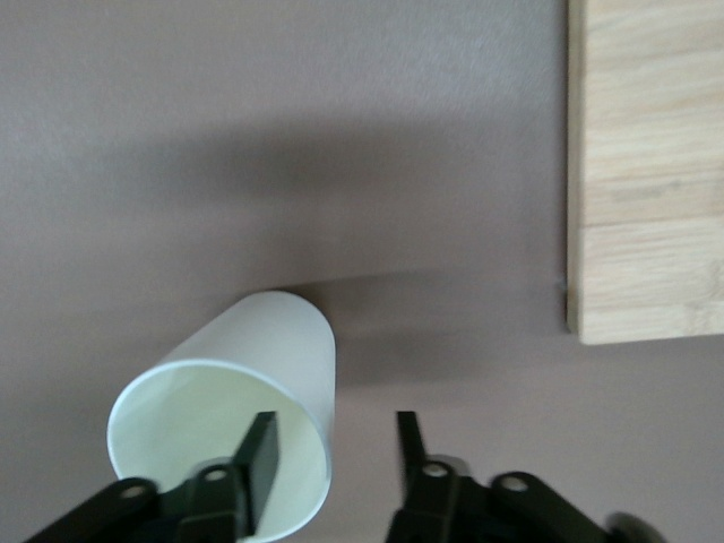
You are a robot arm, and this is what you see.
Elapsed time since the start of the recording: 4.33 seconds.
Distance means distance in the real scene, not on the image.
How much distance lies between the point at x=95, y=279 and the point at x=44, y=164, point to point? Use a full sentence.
Taking depth into account, the point at x=95, y=279 and the point at x=44, y=164 are 5.6 centimetres apart.
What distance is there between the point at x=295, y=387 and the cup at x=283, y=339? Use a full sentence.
From the point at x=295, y=387 to the cup at x=283, y=339 it is 2.6 centimetres.
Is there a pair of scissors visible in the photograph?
No, there is not.
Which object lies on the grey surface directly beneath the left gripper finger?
A white cup.
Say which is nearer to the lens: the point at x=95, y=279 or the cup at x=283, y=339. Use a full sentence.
Of the point at x=95, y=279 and the cup at x=283, y=339, the one in front from the camera's view is the cup at x=283, y=339.
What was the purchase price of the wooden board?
The price of the wooden board cannot be determined from the photograph.
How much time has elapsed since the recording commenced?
The elapsed time since the recording commenced is 4.33 seconds.
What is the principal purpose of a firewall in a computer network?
A firewall monitors network traffic and blocks connections that are not permitted by its security rules.
